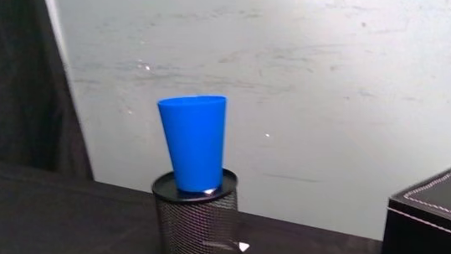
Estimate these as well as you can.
Q1. Can you estimate how wide the blue cup at (x=192, y=119) actually is? Tell me briefly.
A1. roughly 0.050 m

Q2. What's the distance from my viewpoint to the blue cup at (x=192, y=119)? Tell me briefly.
A2. Looks like 0.276 m.

Q3. What's the real length of the blue cup at (x=192, y=119), longest dimension? Tell me briefly.
A3. Probably 0.094 m.

